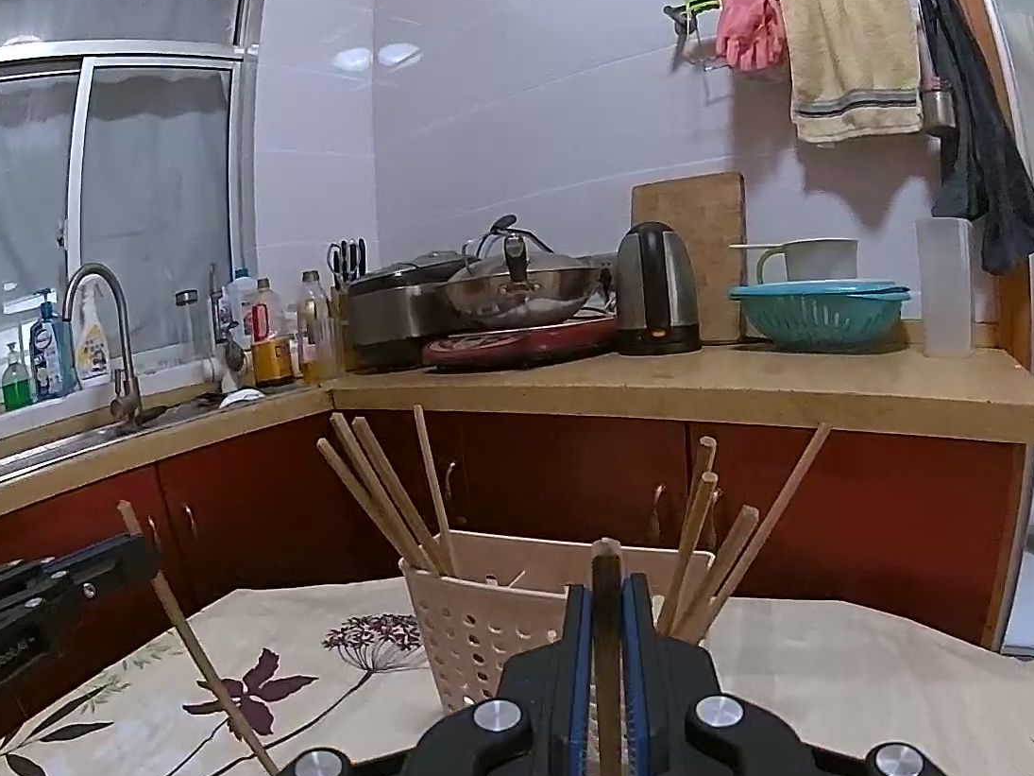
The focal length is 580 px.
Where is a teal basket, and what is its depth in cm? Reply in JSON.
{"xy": [800, 312], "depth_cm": 83.4}
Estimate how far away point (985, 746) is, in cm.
29.6
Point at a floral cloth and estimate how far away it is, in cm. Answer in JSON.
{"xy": [339, 662], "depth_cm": 47.8}
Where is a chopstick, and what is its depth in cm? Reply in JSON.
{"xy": [134, 529], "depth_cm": 17.4}
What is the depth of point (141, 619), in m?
0.70
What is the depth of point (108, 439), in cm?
78.5
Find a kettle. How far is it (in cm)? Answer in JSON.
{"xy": [653, 269], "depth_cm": 92.6}
